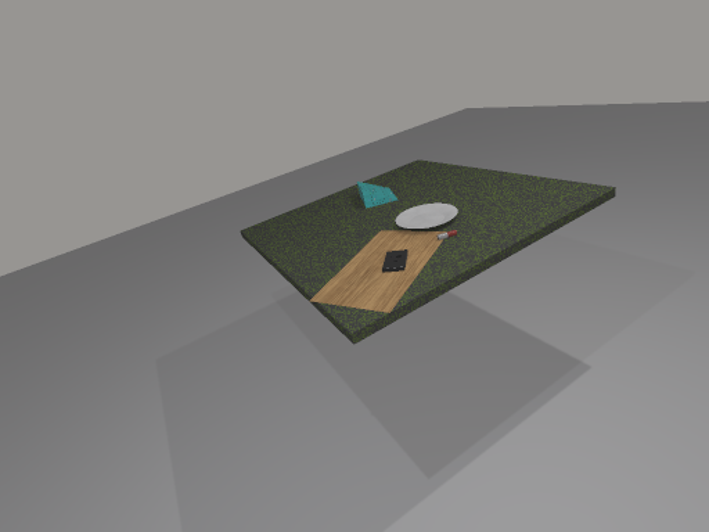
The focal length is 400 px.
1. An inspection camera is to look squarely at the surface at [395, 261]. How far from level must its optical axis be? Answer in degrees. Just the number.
89
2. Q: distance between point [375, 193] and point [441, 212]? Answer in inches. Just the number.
11
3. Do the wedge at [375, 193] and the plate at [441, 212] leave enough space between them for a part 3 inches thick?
yes
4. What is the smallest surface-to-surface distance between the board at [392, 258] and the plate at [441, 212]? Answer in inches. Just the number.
4
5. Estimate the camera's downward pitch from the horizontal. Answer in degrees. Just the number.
27
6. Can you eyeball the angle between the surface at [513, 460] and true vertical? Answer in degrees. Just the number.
90
